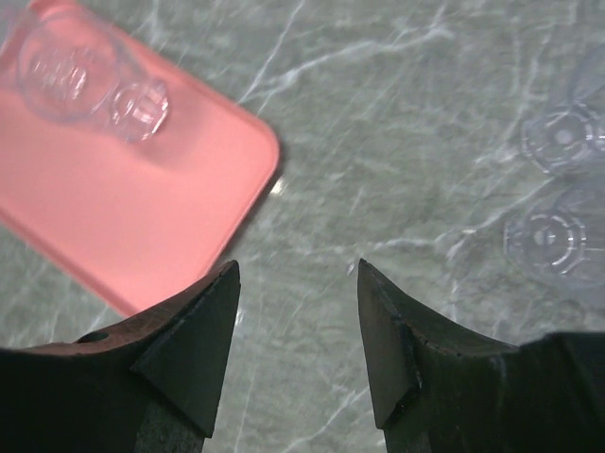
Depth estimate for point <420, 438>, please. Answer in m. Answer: 0.073
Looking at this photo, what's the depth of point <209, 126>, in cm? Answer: 35.0
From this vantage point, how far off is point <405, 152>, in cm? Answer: 33.2
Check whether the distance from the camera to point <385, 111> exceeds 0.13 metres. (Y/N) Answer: Y
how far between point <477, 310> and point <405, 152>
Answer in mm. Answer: 151
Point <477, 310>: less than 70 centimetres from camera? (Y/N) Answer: Y
